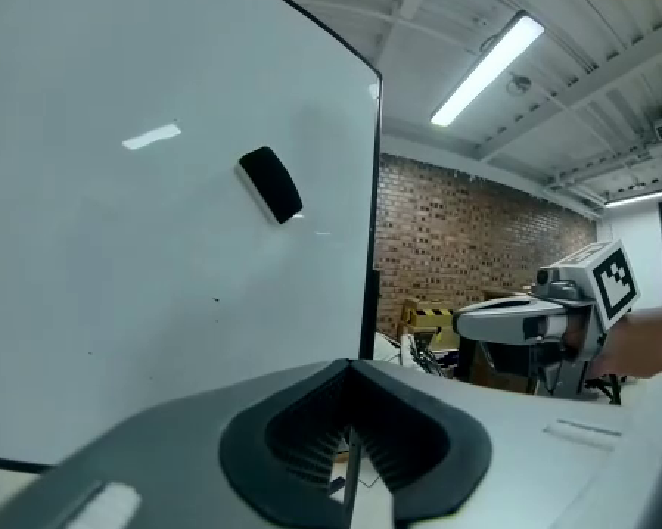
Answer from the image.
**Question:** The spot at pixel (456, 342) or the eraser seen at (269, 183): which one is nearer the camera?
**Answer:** In the depth comparison of the spot at pixel (456, 342) and the eraser seen at (269, 183), the closer one is the eraser seen at (269, 183).

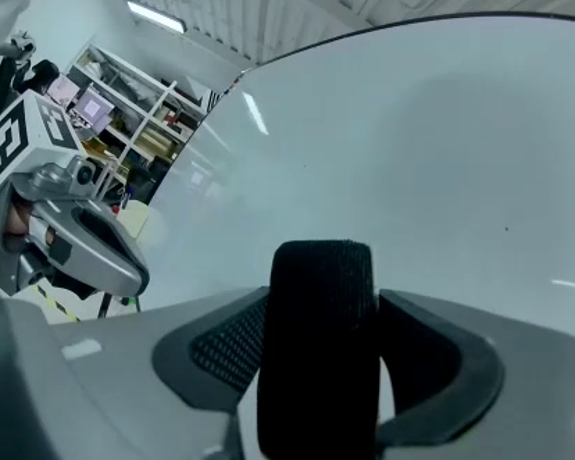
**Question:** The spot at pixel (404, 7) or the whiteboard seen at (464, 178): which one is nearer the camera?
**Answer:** In the depth comparison of the spot at pixel (404, 7) and the whiteboard seen at (464, 178), the closer one is the whiteboard seen at (464, 178).

